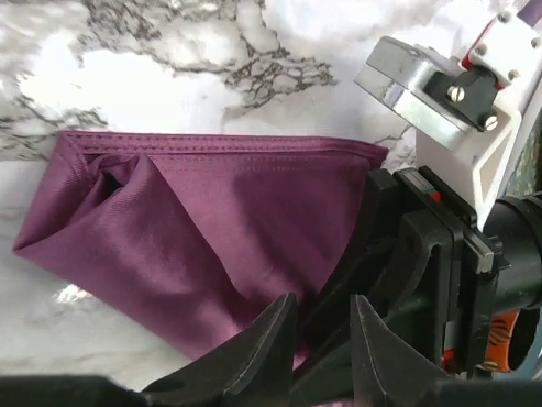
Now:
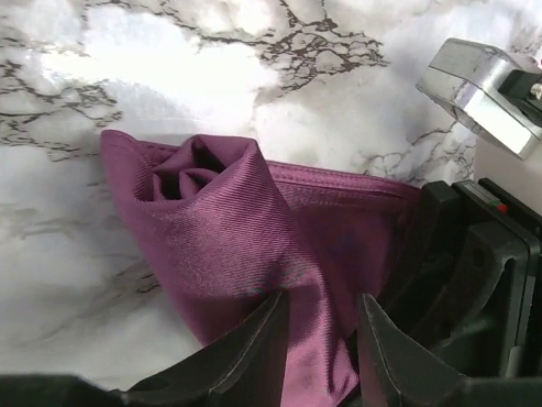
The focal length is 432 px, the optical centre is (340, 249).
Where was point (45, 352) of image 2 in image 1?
[54, 329]
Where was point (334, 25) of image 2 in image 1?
[288, 53]
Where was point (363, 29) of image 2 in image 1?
[313, 54]
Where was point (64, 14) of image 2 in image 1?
[65, 57]
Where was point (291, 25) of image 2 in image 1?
[250, 55]
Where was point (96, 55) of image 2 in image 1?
[87, 87]
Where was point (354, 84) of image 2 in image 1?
[308, 101]
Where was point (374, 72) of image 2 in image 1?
[325, 90]
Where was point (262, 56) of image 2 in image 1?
[226, 81]
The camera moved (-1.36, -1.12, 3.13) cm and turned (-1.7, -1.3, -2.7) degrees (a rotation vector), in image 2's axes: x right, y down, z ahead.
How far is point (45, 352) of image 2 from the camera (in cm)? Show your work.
In image 1: (54, 329)
Lens distortion: small
Corrected for the turn = (54, 329) rotated by (1.7, 1.3, 2.7) degrees = (66, 302)
Disparity in y = 302 - 352 = -50 px
Pixels from centre = 302 - 249 = 53 px
Depth = (focal length * move down - pixels from centre * move ahead) / disparity = (432 * (-1.12) - 53 * 3.13) / (-50) = (-483.84 - 165.89) / (-50) = -649.73 / (-50) = 13.0 cm
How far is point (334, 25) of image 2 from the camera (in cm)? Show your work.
In image 1: (288, 53)
Lens distortion: small
Corrected for the turn = (288, 53) rotated by (1.7, 1.3, 2.7) degrees = (307, 36)
Disparity in x = 307 - 334 = -27 px
Pixels from centre = 307 - 340 = -33 px
Depth = (focal length * move right - pixels from centre * move ahead) / disparity = (432 * (-1.36) - (-33) * 3.13) / (-27) = (-587.52 - (-103.29)) / (-27) = -484.23 / (-27) = 17.9 cm
